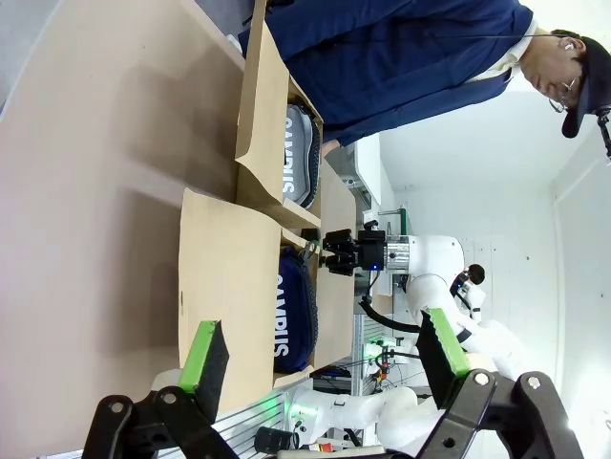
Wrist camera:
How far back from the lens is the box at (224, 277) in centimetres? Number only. 38.2
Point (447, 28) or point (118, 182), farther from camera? point (447, 28)
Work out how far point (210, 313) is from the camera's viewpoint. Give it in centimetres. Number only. 35.1
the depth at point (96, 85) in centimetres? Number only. 30.0
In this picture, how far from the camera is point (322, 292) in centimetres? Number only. 92.8
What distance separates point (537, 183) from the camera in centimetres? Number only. 341.0
